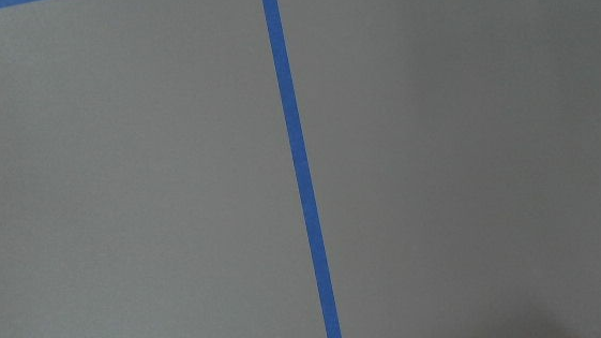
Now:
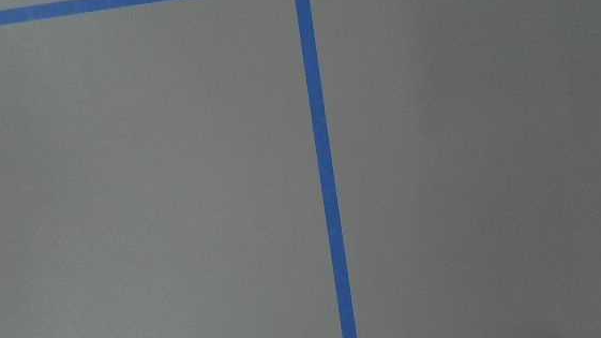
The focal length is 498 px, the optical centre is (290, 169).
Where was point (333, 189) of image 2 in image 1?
[306, 164]
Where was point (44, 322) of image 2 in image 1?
[21, 313]
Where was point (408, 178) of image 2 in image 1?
[380, 149]
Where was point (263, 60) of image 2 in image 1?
[228, 38]
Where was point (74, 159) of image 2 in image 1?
[43, 147]
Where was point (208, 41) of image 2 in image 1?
[172, 21]
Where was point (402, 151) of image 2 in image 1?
[372, 123]
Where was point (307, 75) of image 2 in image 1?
[274, 51]
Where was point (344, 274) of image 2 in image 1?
[321, 248]
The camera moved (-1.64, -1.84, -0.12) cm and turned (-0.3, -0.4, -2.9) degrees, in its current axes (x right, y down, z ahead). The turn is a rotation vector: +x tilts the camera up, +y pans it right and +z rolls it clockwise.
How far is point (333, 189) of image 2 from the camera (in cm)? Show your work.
Match in image 1: (306, 164)
Lens distortion: small
Corrected for the turn = (306, 164) rotated by (0.3, 0.4, 2.9) degrees = (310, 162)
Disparity in y = 162 − 189 = -27 px
Pixels from centre = 162 − 169 = -7 px
Depth = (focal length × move down − pixels from centre × move ahead) / disparity = (498 × (-1.84) − (-7) × (-0.12)) / (-27) = (-916.32 − 0.84) / (-27) = -917.16 / (-27) = 34.0 cm
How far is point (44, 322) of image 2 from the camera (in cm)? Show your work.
Match in image 1: (21, 313)
Lens distortion: small
Corrected for the turn = (21, 313) rotated by (0.3, 0.4, 2.9) degrees = (19, 296)
Disparity in y = 296 − 322 = -26 px
Pixels from centre = 296 − 169 = 127 px
Depth = (focal length × move down − pixels from centre × move ahead) / disparity = (498 × (-1.84) − 127 × (-0.12)) / (-26) = (-916.32 − (-15.24)) / (-26) = -901.08 / (-26) = 34.7 cm
